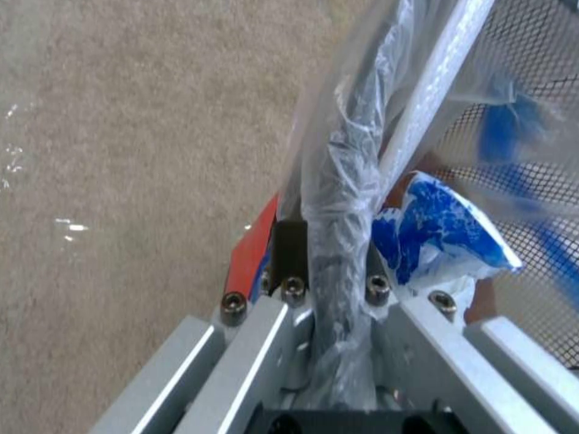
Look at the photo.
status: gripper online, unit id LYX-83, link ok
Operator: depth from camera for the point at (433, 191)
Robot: ~12.8 centimetres
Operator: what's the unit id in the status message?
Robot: it's LYX-83
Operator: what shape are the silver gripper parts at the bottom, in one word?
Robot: rectangular
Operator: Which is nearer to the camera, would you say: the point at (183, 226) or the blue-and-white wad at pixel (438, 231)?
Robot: the blue-and-white wad at pixel (438, 231)
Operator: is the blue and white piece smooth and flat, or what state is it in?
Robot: crumpled up
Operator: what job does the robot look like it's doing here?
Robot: maybe putting trash in a mesh bin
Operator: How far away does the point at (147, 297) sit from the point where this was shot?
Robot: ~37.4 centimetres
